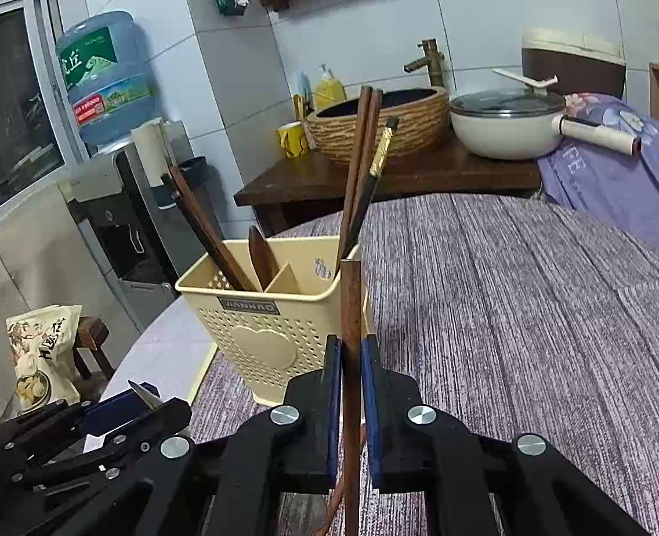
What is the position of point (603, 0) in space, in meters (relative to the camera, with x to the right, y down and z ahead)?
(0.818, -0.802, 0.597)

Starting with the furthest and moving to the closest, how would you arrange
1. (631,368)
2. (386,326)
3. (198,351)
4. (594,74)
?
(594,74) → (198,351) → (386,326) → (631,368)

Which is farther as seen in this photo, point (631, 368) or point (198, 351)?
point (198, 351)

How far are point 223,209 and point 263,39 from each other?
61.1cm

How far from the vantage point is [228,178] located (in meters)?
1.04

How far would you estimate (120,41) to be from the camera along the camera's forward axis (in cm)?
72.7

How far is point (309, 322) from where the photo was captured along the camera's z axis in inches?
9.08

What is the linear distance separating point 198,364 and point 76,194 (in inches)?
35.25

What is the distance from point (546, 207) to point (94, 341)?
31.86 inches

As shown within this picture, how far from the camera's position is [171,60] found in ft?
2.80

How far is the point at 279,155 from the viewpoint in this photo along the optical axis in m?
1.17

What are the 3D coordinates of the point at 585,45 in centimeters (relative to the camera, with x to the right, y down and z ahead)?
(64.0, -55.6, 59.2)

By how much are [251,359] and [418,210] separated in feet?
1.36

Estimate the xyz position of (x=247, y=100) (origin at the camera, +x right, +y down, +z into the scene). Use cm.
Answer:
(-26.1, -52.1, 101.1)

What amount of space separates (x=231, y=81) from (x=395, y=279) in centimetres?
83.4

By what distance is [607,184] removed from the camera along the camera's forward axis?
0.53 metres

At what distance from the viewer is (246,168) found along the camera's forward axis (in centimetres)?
103.3

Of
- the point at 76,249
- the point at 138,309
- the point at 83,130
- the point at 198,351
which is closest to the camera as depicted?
the point at 198,351

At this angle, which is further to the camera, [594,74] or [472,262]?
[594,74]

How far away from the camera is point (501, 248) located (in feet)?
1.48

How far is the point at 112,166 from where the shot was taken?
30.76 inches

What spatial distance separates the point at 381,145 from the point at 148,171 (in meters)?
0.82
